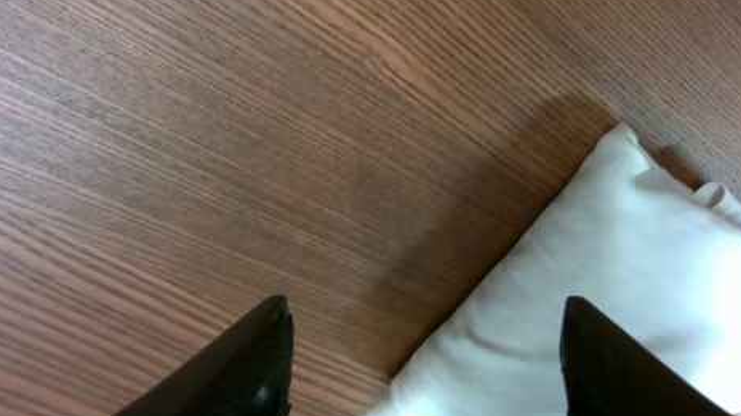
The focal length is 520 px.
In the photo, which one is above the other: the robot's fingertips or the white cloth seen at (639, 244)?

the white cloth seen at (639, 244)

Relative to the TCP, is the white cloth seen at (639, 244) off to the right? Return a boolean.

true

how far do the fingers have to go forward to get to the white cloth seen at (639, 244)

0.091 metres

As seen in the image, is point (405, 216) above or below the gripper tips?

above

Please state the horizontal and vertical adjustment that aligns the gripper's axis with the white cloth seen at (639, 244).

right: 0.081 metres and down: 0.052 metres

